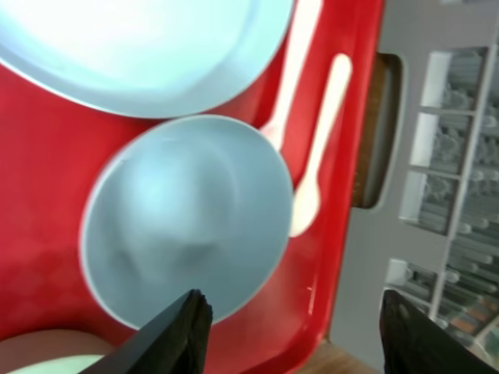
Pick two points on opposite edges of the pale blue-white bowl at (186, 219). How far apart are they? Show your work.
True size ≈ 11.5 cm
Edges: (82, 228), (291, 214)
Size in pixels = √((291 − 82)² + (228 − 214)²) = 209 px
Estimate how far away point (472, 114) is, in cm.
26.8
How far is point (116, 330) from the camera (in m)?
0.208
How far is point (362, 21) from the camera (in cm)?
28.6
